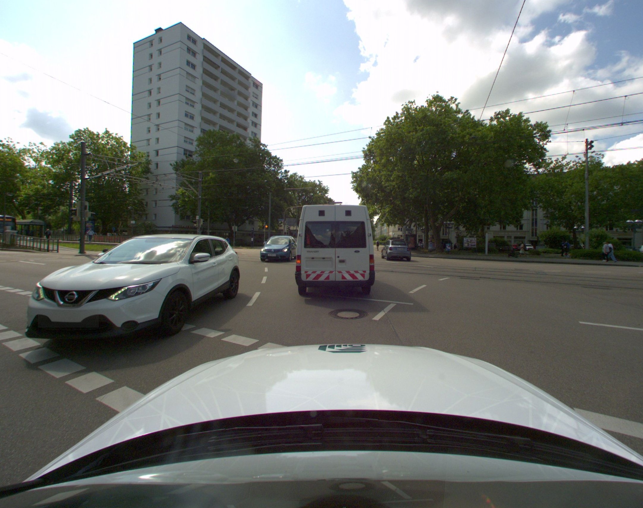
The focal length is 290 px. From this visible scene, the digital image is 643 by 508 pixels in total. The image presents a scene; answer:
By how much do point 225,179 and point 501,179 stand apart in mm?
42707

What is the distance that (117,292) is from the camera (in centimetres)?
438

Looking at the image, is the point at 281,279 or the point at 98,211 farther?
the point at 98,211

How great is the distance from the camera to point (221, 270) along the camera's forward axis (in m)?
6.45

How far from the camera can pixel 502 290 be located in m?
8.15

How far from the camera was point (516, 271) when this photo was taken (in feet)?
43.5

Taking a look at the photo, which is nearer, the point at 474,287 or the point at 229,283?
the point at 229,283

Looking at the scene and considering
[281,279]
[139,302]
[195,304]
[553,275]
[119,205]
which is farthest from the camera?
[119,205]

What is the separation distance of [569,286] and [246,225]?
76.8 m

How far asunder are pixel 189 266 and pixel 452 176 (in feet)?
95.6

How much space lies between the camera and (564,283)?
9.40 meters

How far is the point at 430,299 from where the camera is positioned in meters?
6.91

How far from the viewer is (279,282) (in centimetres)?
961

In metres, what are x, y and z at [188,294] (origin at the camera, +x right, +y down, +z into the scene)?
(-2.24, 0.67, 5.09)

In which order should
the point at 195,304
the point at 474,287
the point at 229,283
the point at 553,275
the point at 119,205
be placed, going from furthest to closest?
the point at 119,205 → the point at 553,275 → the point at 474,287 → the point at 229,283 → the point at 195,304

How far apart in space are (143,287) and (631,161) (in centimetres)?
6874

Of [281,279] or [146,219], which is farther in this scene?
[146,219]

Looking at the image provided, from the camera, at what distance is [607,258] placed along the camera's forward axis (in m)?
23.4

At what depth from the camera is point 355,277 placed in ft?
22.6

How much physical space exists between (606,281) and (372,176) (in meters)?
25.5

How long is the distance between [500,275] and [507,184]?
89.8ft

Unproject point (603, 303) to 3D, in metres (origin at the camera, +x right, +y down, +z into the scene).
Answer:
(6.65, 1.16, 6.50)

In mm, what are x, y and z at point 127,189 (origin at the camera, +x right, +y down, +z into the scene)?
(-38169, -12709, 58326)
